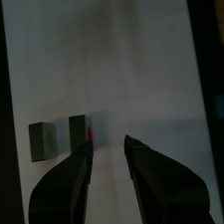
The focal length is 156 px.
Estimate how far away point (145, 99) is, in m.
0.218
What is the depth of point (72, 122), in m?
0.216
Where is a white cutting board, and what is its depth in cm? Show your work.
Pixel: (124, 60)
Edges: (16, 133), (204, 114)
Size in the image = √((204 - 16)² + (133 - 114)²) = 189 px
True size ≈ 27.7 cm
Depth = focal length · true size / size in the image = 156 · 27.7 / 189 = 22.9 cm
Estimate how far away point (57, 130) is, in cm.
23.8
